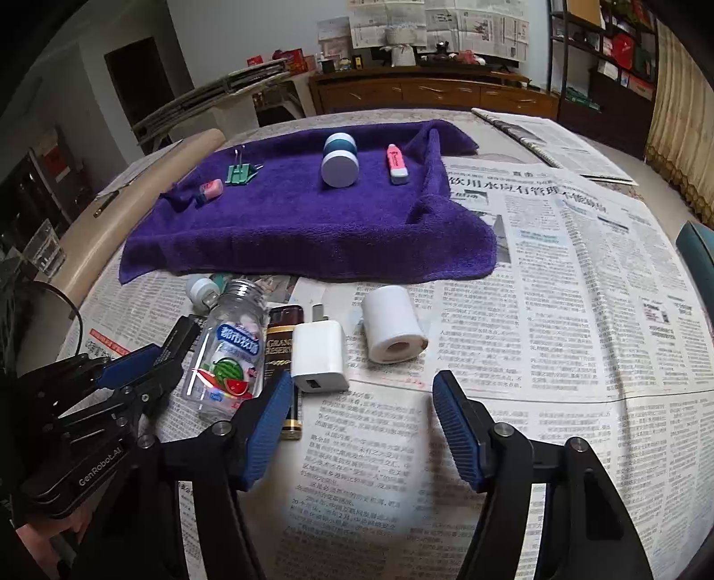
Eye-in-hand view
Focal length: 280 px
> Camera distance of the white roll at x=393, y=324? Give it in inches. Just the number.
5.1
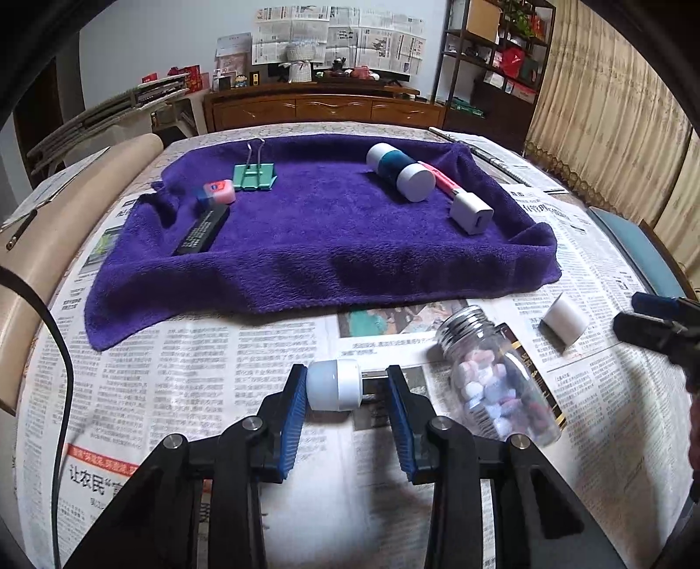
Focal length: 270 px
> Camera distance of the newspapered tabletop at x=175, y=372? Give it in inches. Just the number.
4.9
